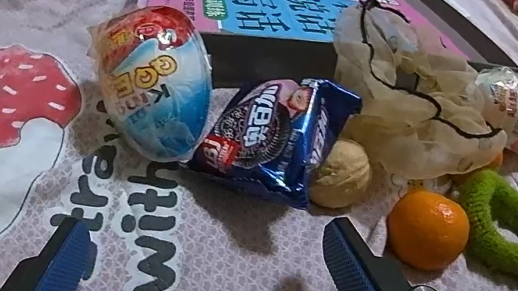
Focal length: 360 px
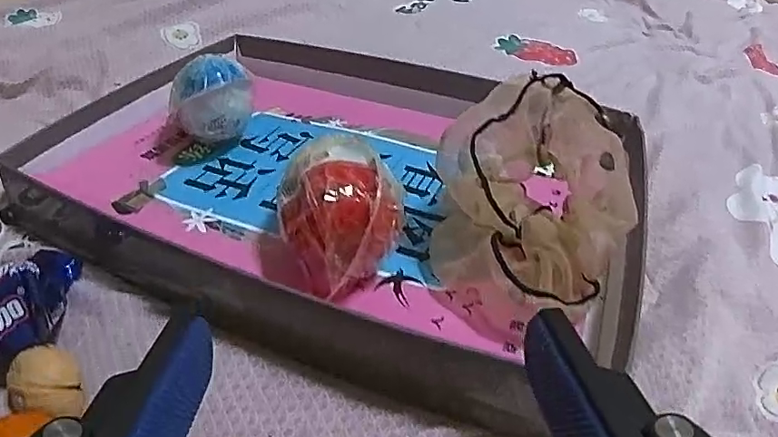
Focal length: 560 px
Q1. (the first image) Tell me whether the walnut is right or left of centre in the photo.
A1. Right

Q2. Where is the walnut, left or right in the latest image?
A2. Left

